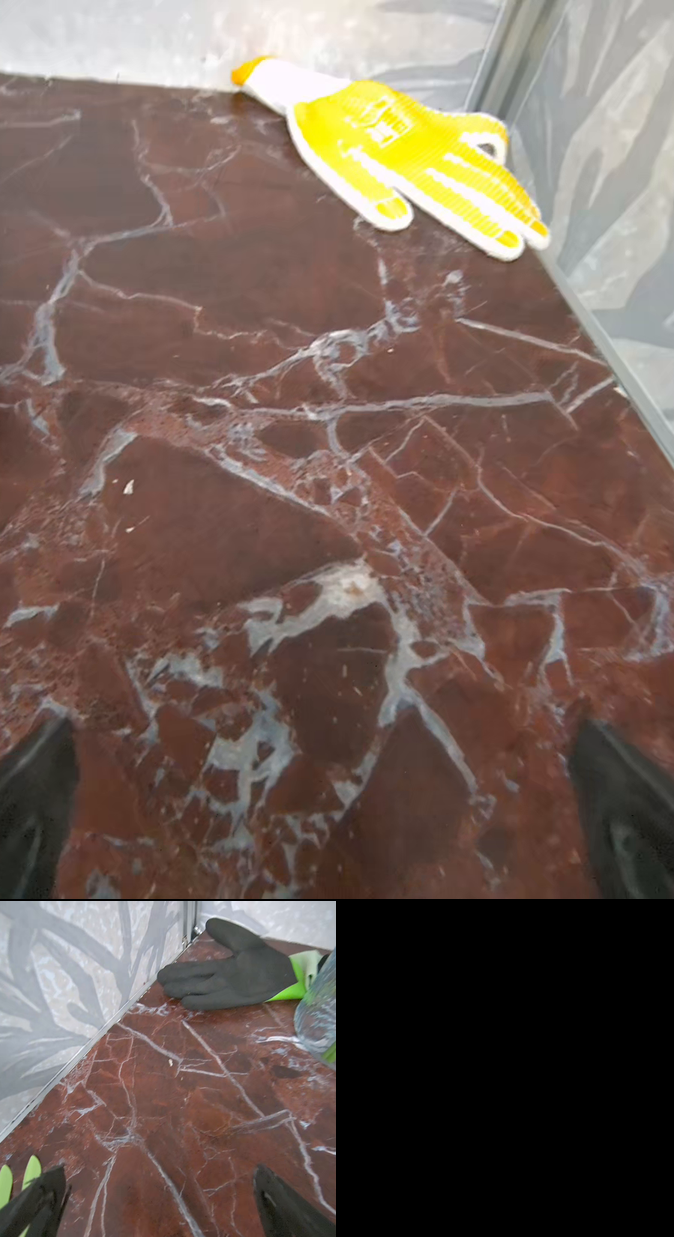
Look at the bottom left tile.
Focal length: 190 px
[request] Gripper-to-black glove at x=225, y=976 alignment offset, please. A rough figure will do.
[reply] 9 cm right / 8 cm up
[request] What translation, sideways and vertical only, points the jaws at the fork at x=0, y=1186? A rough figure will do.
[reply] 14 cm left / 8 cm down
[request] How far in the gripper's pointing direction does the black glove at x=225, y=976 lie beyond the fingertips? A rough figure will do.
[reply] 22 cm
[request] Suppose you drive the end effector forward by 8.1 cm. Would you still come up short of the fork at x=0, y=1186? Reply YES or NO.
[reply] NO
